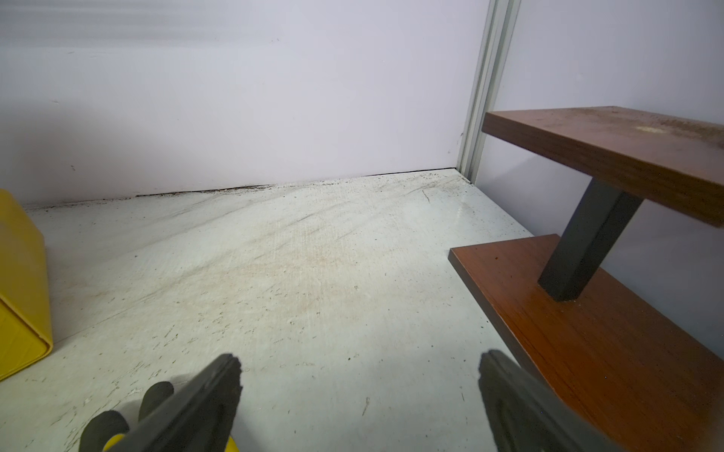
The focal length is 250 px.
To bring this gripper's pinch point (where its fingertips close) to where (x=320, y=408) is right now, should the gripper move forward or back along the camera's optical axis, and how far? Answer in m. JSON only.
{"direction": "forward", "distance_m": 0.090}

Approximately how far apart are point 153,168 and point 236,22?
0.808 feet

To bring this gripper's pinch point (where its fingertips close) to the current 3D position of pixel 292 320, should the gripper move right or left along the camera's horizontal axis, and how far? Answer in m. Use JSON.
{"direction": "left", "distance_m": 0.063}

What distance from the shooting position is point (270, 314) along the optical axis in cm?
24.7

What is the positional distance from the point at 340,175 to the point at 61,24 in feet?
1.297

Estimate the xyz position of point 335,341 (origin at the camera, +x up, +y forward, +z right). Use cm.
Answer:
(-10.1, 22.6, -1.9)

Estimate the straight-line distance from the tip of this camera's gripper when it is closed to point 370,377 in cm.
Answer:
12.6

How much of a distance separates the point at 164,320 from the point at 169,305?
0.017 m

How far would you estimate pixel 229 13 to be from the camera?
332 millimetres

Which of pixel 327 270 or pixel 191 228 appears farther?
pixel 191 228

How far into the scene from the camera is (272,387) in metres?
0.196

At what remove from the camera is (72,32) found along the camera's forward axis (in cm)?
31.0

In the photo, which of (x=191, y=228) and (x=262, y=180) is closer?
(x=191, y=228)

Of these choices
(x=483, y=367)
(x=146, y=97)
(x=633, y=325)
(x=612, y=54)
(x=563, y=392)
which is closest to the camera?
(x=483, y=367)

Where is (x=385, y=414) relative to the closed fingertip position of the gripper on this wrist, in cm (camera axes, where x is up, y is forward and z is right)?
(-8.0, 8.7, 1.9)

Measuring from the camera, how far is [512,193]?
0.416 metres

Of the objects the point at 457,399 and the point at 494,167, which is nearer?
the point at 457,399

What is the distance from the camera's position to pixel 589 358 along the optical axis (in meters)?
0.198

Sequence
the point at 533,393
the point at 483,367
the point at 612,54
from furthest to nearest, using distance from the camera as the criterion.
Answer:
the point at 612,54
the point at 483,367
the point at 533,393

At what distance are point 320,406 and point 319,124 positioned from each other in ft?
1.209

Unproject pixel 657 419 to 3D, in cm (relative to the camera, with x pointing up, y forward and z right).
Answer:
(-12.2, 16.6, 19.6)

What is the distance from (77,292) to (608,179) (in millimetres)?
467

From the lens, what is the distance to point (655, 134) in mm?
172

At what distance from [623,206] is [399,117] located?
0.330 m

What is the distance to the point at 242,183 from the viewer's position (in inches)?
17.63

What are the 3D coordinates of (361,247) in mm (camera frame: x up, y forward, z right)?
(-33, 327, 6)

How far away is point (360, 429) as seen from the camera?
0.175m
